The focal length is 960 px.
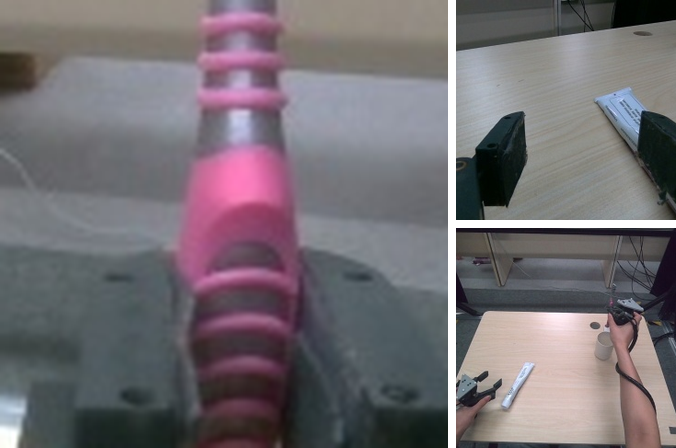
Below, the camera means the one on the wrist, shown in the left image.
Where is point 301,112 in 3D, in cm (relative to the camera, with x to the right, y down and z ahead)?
(16.2, -24.2, 212.8)

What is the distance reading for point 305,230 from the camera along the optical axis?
5.645ft

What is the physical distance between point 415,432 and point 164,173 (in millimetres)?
1813

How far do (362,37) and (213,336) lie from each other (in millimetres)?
1383

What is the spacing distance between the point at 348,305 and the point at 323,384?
0.010 metres

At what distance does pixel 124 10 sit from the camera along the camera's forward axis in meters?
1.461

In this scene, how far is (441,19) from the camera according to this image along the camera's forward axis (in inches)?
55.36

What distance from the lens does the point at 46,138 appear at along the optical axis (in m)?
2.001

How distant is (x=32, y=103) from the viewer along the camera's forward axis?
7.020 ft

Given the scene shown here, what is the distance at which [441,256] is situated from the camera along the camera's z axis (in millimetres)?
1662

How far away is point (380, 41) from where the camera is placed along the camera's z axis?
1.434m

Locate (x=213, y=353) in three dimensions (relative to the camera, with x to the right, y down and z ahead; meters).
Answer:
(-0.001, 0.013, 0.096)

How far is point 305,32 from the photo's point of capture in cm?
144.3

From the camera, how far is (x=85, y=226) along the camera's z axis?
5.588 ft

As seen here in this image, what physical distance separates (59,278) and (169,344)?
1.512 meters

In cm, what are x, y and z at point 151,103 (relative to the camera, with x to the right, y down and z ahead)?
(-16.7, -26.8, 215.3)

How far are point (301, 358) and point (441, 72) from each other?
141.0 centimetres
